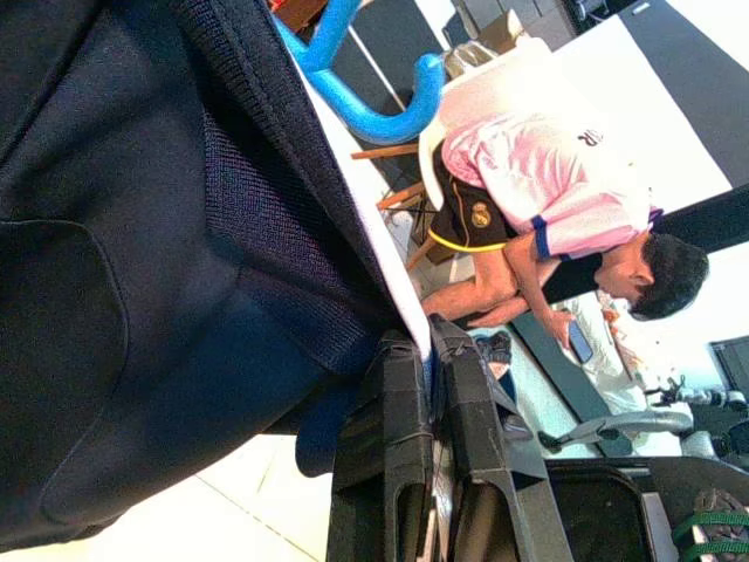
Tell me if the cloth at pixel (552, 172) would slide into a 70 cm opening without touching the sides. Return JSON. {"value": true}
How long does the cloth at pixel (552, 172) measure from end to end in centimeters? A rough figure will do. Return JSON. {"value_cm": 43}
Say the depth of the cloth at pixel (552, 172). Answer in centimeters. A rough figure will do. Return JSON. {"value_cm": 108}
